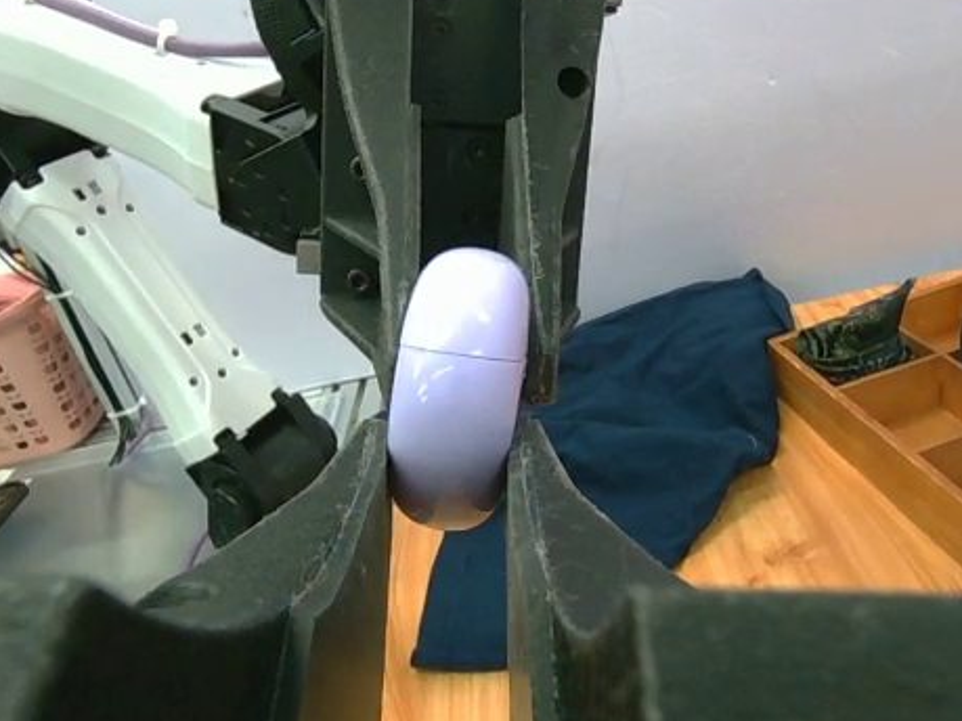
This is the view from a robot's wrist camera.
Q1. Looking at this photo, what's the depth of the case seen at (457, 369)?
A) 0.028 m B) 0.059 m C) 0.125 m
A1. C)

